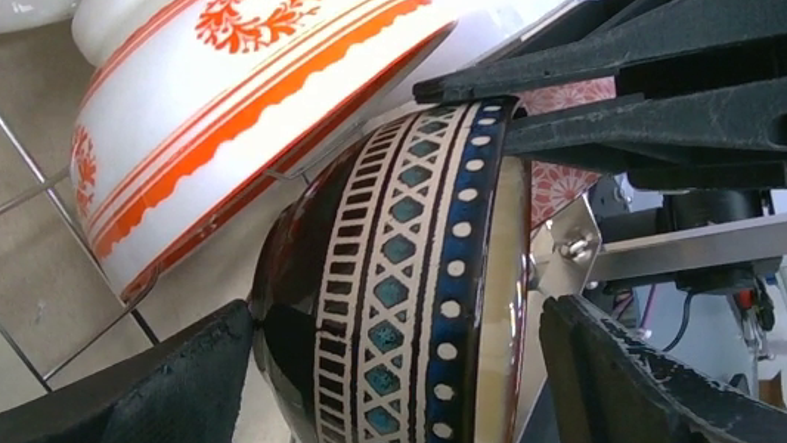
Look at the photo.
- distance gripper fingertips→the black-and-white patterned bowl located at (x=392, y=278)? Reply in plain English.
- Looks like 2.6cm.
